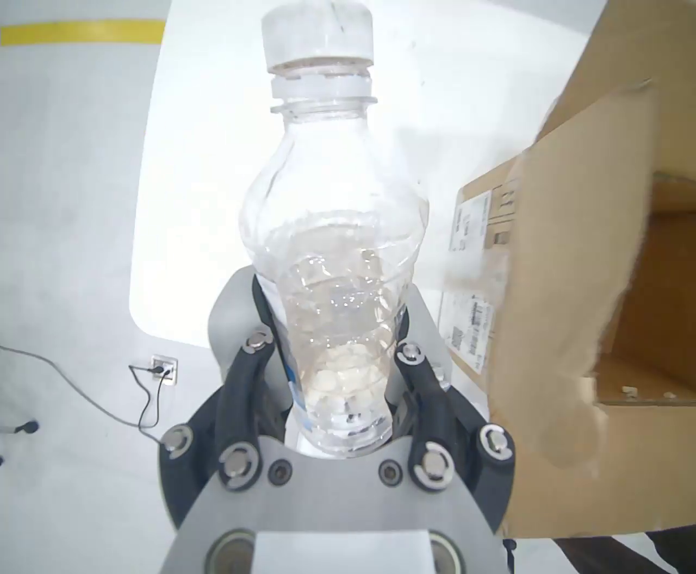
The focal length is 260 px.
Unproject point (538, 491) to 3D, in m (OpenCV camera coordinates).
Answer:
(0.176, 0.179, 0.211)

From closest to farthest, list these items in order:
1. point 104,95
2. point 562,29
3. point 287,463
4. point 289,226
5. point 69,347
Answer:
point 287,463
point 289,226
point 562,29
point 104,95
point 69,347

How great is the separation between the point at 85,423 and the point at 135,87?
4.849 ft

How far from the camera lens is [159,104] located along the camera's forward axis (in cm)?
37.1

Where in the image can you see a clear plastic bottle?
[331, 244]

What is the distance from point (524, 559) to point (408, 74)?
1.894 meters

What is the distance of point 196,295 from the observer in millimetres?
413

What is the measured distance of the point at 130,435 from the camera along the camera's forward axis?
3.686ft

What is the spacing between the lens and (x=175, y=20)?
35.1 cm

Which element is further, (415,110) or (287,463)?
(415,110)

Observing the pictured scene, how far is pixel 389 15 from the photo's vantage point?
34.4 centimetres

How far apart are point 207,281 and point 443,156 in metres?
0.403

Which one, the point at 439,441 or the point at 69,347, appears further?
the point at 69,347

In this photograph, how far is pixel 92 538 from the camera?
119.5 cm

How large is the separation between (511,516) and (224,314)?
0.292 m

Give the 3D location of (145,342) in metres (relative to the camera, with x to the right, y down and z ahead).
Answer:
(-0.816, 0.231, 1.072)

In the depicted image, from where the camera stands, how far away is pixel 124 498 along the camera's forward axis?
116.5 cm

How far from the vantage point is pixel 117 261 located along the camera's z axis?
103.0 centimetres
